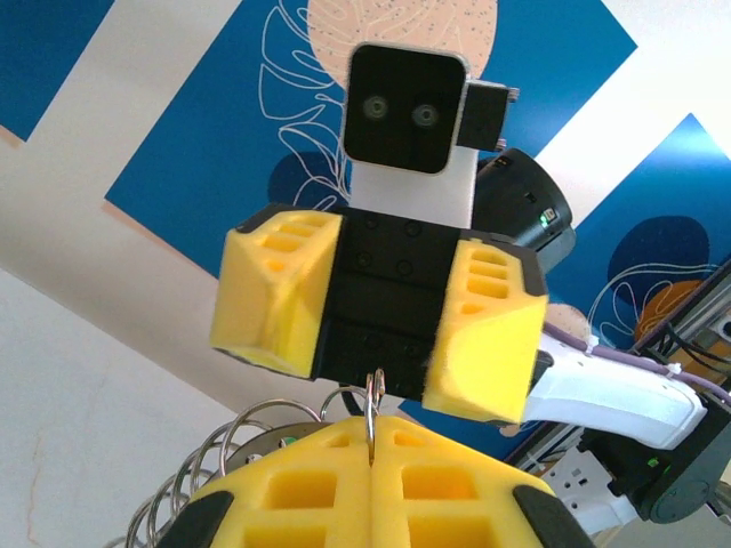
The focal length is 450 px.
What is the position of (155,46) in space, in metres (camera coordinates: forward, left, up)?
(0.549, 0.260, 0.280)

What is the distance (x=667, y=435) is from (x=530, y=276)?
335 mm

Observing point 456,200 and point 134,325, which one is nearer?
point 456,200

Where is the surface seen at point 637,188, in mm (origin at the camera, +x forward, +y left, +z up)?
(651, -397, 123)

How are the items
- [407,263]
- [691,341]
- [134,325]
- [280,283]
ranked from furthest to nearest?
[691,341] > [134,325] > [407,263] > [280,283]

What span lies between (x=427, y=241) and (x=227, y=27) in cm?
51.6

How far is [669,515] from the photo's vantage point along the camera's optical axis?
1.247 ft

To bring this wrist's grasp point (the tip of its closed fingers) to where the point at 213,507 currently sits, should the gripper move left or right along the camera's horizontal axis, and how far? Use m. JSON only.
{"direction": "left", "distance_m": 0.022}

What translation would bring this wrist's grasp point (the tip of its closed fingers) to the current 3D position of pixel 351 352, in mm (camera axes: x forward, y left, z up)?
(79, 7, 5)

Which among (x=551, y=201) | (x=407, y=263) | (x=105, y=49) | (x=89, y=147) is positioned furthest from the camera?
(x=89, y=147)

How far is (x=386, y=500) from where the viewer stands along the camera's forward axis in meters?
0.061

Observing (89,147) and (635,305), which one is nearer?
(89,147)

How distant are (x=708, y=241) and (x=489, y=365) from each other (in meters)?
0.776

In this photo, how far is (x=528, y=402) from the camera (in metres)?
0.302

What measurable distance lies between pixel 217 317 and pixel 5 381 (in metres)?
0.477

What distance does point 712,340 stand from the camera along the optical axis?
0.706 meters

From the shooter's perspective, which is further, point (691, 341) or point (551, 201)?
point (691, 341)

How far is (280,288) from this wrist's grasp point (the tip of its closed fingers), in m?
0.039

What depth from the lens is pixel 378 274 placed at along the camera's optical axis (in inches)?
6.68

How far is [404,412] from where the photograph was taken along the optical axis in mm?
754

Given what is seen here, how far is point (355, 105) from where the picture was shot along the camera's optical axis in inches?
6.36

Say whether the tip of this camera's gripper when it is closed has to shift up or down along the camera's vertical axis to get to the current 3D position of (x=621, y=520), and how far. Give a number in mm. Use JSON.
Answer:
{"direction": "down", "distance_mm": 182}

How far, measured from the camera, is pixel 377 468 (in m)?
0.070

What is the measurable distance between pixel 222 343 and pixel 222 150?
0.538 metres

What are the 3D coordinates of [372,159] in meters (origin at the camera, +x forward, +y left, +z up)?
(0.169, -0.003, 0.043)

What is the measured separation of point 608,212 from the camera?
2.165 ft

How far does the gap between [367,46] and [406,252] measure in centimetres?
7.3
